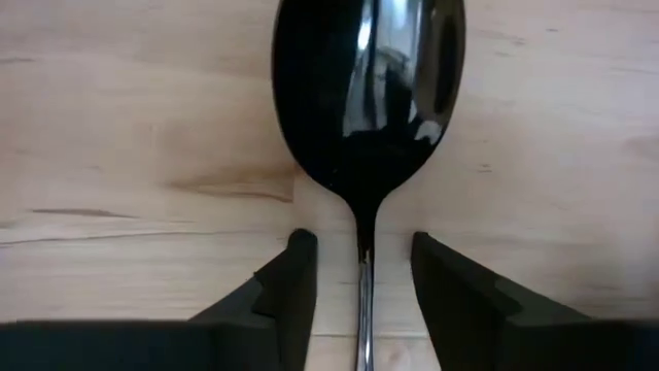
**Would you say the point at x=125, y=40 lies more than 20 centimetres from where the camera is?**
no

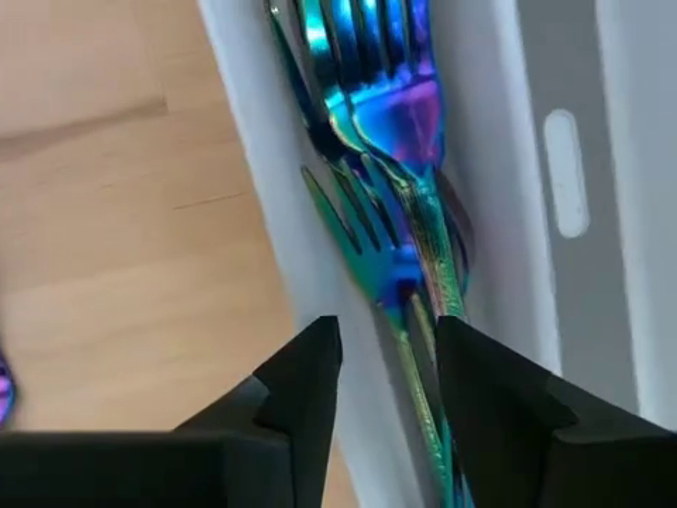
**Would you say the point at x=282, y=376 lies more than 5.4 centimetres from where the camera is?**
yes

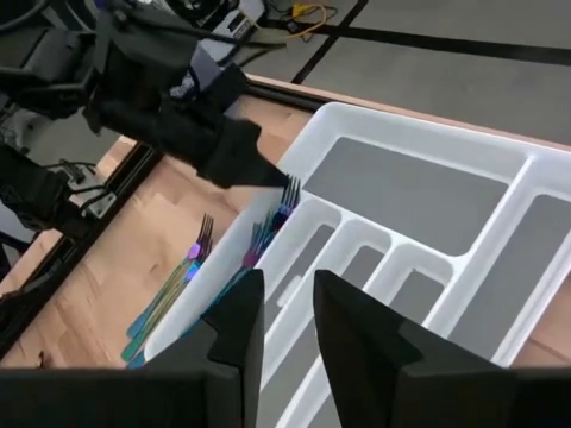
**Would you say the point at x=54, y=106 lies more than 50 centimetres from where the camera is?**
no

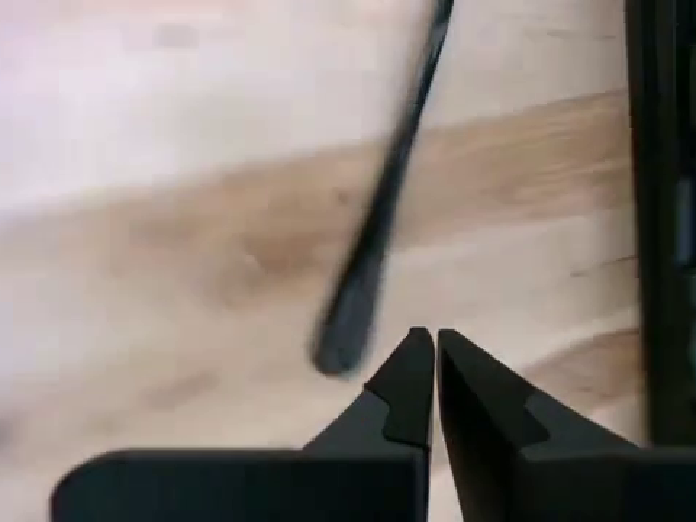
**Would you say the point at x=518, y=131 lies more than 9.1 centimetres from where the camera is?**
yes

